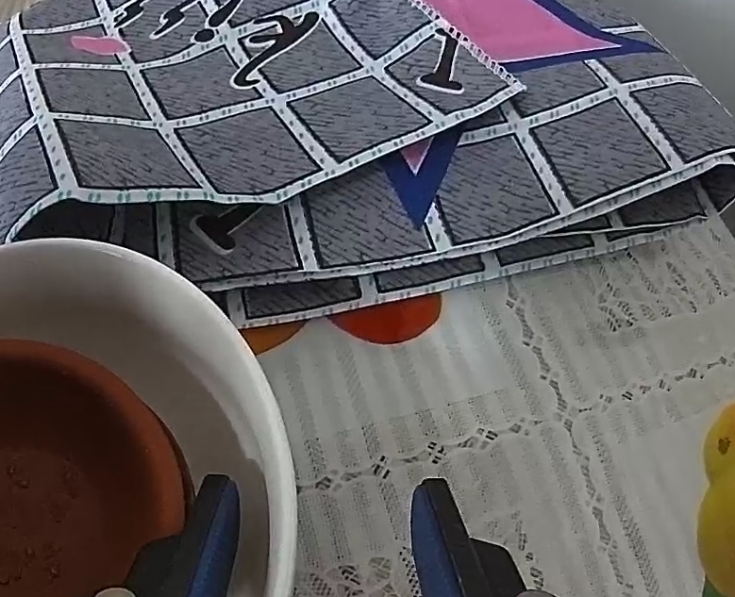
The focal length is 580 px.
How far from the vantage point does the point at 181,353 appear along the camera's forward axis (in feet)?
0.38

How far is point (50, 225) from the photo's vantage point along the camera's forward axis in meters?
0.13

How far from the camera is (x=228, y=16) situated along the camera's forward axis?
0.667 feet

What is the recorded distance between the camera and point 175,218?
0.538 feet

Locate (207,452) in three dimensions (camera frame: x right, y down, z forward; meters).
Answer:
(-0.033, 0.032, 0.114)

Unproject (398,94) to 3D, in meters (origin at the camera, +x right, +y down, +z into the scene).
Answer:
(0.011, -0.069, 0.189)

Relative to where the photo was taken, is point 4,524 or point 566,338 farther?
point 566,338

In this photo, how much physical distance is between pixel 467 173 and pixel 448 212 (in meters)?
0.02

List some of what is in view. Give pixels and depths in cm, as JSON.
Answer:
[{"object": "small brown clay bowl", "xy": [10, 457], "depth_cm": 10.7}, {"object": "folded grey checked cloth", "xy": [332, 118], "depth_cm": 18.4}]

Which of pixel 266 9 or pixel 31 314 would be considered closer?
pixel 31 314

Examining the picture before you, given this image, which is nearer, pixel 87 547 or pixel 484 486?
pixel 87 547

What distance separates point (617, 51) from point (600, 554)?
6.96 inches

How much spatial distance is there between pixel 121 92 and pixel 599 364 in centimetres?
17.8

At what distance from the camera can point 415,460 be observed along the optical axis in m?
0.15

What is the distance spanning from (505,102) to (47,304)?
0.517 feet

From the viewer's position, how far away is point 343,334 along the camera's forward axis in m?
0.17

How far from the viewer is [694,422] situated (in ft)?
0.52

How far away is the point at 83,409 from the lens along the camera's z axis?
11.0 centimetres
